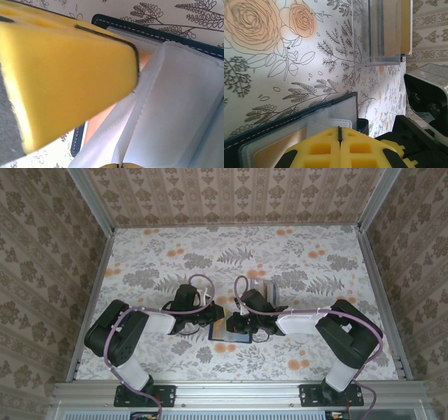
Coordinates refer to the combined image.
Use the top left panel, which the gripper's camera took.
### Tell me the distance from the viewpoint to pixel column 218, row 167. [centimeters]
8.9

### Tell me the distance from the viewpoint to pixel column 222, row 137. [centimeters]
8.7

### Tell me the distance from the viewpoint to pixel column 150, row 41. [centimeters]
10.9

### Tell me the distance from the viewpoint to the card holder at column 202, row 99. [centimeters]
9.2

